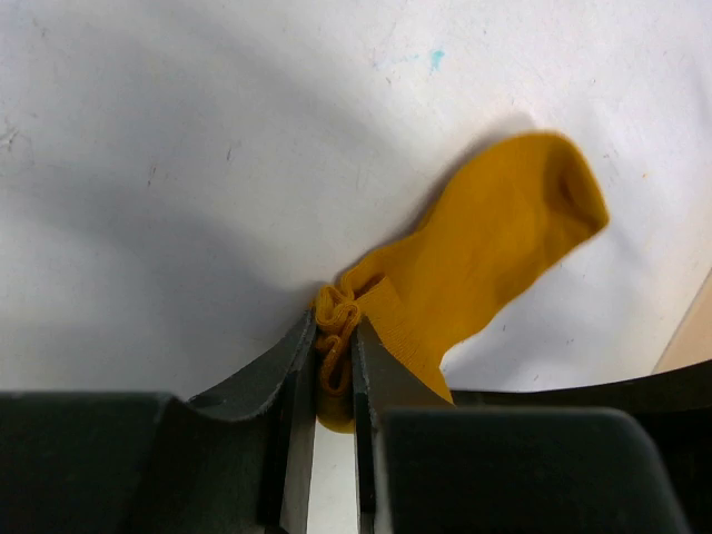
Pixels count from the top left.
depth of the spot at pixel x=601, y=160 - 9.5 in.
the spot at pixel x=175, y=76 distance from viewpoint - 4.2 in.
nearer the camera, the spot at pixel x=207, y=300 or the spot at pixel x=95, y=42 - The spot at pixel x=95, y=42.
